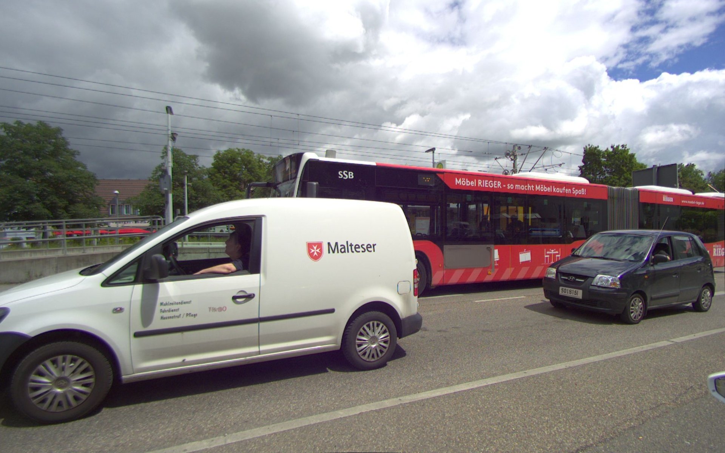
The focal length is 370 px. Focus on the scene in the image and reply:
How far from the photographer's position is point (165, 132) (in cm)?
1091

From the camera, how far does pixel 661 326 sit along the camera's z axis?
5938 mm

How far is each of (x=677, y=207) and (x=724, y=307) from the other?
728 cm

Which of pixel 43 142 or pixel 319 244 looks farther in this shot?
pixel 43 142

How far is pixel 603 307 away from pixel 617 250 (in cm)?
220

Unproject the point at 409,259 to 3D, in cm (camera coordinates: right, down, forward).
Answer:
(51, 33, 431)

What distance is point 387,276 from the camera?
410cm

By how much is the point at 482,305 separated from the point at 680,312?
11.9ft

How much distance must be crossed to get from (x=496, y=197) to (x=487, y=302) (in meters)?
5.38

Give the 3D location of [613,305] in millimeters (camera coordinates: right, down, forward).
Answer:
(4080, 1196, 6099)

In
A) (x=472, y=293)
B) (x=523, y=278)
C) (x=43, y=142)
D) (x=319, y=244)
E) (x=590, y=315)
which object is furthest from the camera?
(x=43, y=142)

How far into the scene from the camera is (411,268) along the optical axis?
4.28 metres

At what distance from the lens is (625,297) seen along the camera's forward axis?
6167 millimetres

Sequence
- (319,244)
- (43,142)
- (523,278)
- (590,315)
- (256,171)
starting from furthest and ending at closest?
(256,171), (43,142), (523,278), (590,315), (319,244)

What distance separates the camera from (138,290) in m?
3.00

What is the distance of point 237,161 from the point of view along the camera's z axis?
2152 inches

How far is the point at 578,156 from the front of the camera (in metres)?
54.0

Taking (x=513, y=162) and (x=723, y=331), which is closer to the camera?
(x=723, y=331)

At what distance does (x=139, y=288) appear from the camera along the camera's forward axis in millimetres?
3090

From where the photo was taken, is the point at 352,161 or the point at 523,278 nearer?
the point at 352,161

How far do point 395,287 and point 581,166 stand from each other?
63.0 m

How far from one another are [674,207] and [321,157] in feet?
42.4

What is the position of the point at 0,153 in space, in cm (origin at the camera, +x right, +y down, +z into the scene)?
(-2279, -454, 2321)
